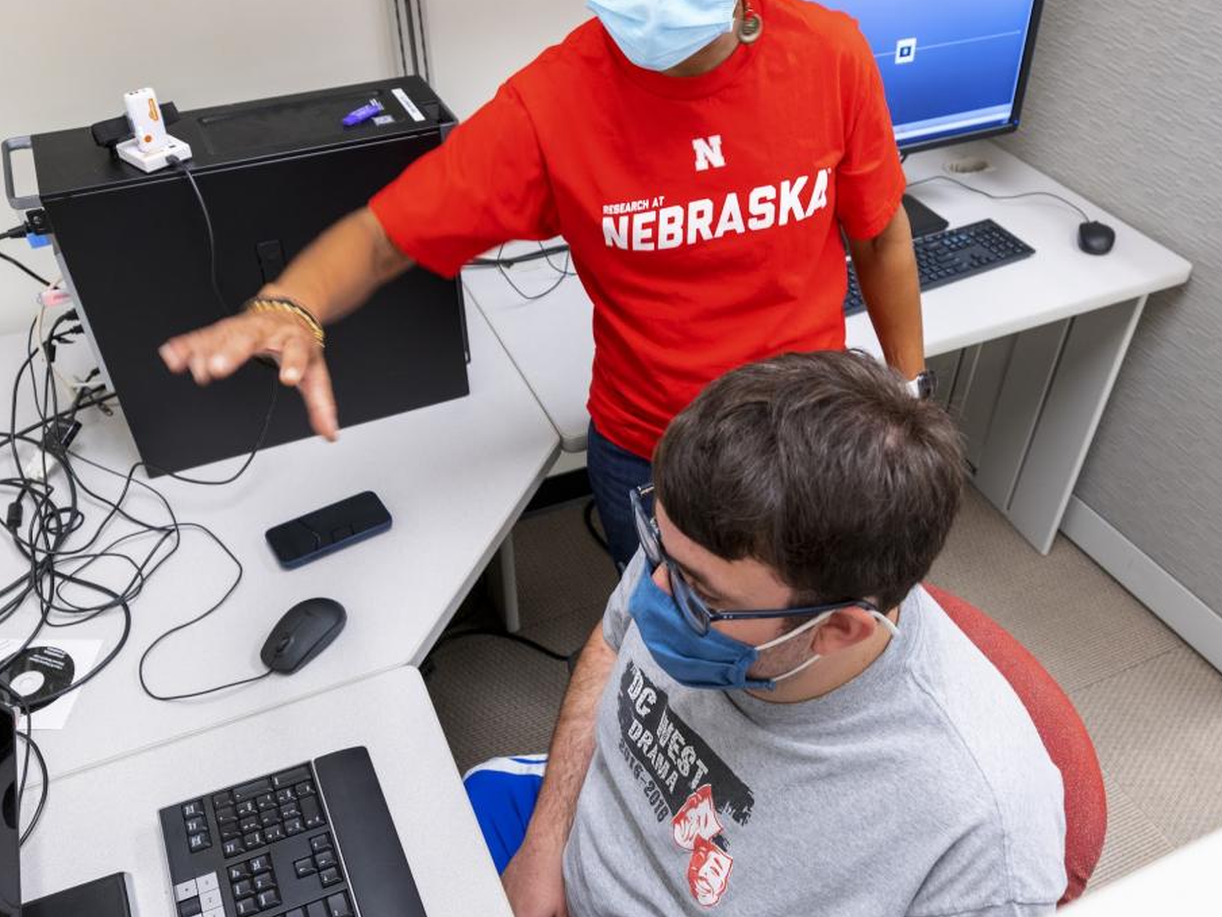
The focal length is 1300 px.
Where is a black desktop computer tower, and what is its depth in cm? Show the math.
Position in the image: (241, 248)
Endpoints: (65, 268), (454, 281)
Size in the image = √((454 - 65)² + (281 - 268)²) = 389 px
Real size ≈ 42.8 cm
Distance = focal length · real size / size in the image = 1300 · 42.8 / 389 = 143.0 cm
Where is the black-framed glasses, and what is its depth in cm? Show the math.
Position in the image: (692, 595)
Endpoints: (634, 533), (875, 610)
Size in the image = √((875 - 634)² + (610 - 533)²) = 253 px
Real size ≈ 19.4 cm
Distance = focal length · real size / size in the image = 1300 · 19.4 / 253 = 99.7 cm
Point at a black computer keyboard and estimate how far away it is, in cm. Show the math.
Position in the image: (953, 257)
Endpoints: (846, 290), (1019, 241)
Size in the image = √((1019 - 846)² + (290 - 241)²) = 180 px
Real size ≈ 26.5 cm
Distance = focal length · real size / size in the image = 1300 · 26.5 / 180 = 191.4 cm
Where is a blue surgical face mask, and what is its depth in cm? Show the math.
Position in the image: (703, 649)
Endpoints: (627, 607), (792, 676)
Size in the image = √((792 - 627)² + (676 - 607)²) = 179 px
Real size ≈ 14.0 cm
Distance = focal length · real size / size in the image = 1300 · 14.0 / 179 = 101.7 cm
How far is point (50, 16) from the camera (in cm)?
157.1
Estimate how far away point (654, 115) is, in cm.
131.1
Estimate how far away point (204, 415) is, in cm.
150.9
